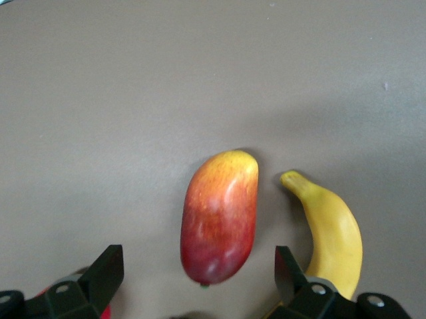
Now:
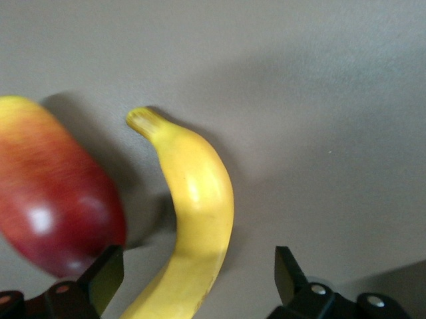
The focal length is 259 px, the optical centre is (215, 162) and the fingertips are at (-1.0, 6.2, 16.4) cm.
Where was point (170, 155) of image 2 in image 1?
[318, 207]
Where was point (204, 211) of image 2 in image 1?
[345, 249]
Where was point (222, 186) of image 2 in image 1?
[358, 232]
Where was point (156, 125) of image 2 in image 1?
[306, 185]
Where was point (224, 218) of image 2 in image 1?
[359, 257]
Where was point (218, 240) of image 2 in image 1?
[354, 273]
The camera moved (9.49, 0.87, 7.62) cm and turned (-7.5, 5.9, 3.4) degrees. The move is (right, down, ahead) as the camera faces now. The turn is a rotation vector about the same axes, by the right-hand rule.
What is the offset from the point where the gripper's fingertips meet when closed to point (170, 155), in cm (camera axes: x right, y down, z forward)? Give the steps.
In image 1: (318, 207)
Lens distortion: small
With the camera's turn undone = (318, 207) rotated by (7.5, -5.9, -3.4) degrees = (289, 167)
Shift in x = 289 - 170 = 119 px
Pixels from centre = 289 - 215 = 74 px
Depth = (focal length * move right - pixels from centre * move ahead) / shift = (259 * 9.49 - 74 * 7.62) / 119 = (2457.91 - 563.88) / 119 = 1894.03 / 119 = 15.9 cm
Right of the camera = (x - centre x) * depth / focal length = (170 - 215) * 15.9 / 259 = -2.8 cm
Down from the camera = (y - centre y) * depth / focal length = (155 - 162) * 15.9 / 259 = -0.4 cm
Offset = (right, down, depth) - fingertips = (-2.8, -0.4, 15.9) - (-1.0, 6.2, 16.4) = (-1.8, -6.6, -0.5) cm
Between the fingers? no
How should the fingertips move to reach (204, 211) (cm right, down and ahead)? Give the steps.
In image 1: (345, 249)
Lens distortion: small
With the camera's turn undone = (345, 249) rotated by (7.5, -5.9, -3.4) degrees = (313, 203)
Shift in x = 313 - 204 = 109 px
Pixels from centre = 313 - 215 = 98 px
Depth = (focal length * move right - pixels from centre * move ahead) / shift = (259 * 9.49 - 98 * 7.62) / 109 = (2457.91 - 746.76) / 109 = 1711.15 / 109 = 15.7 cm
Right of the camera = (x - centre x) * depth / focal length = (204 - 215) * 15.7 / 259 = -0.7 cm
Down from the camera = (y - centre y) * depth / focal length = (211 - 162) * 15.7 / 259 = 3.0 cm
Offset = (right, down, depth) - fingertips = (-0.7, 3.0, 15.7) - (-1.0, 6.2, 16.4) = (0.3, -3.2, -0.7) cm
Between the fingers? no
